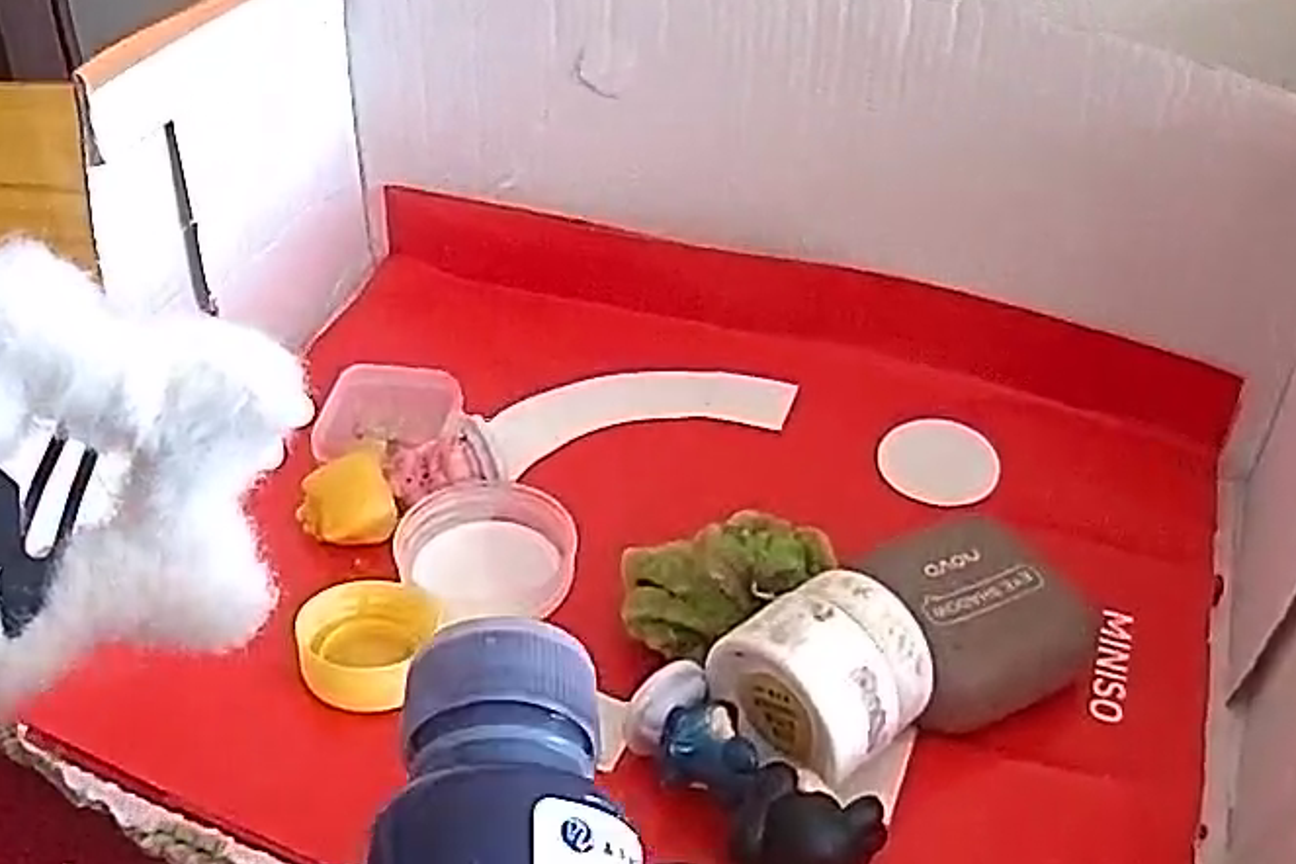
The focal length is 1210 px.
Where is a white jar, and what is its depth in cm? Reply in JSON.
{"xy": [831, 675], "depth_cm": 20.8}
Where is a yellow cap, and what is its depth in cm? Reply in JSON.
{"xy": [364, 630], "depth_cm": 25.8}
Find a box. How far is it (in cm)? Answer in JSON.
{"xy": [712, 225], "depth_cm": 32.3}
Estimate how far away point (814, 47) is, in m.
0.28
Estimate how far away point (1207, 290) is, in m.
0.26
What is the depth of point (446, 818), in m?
0.11
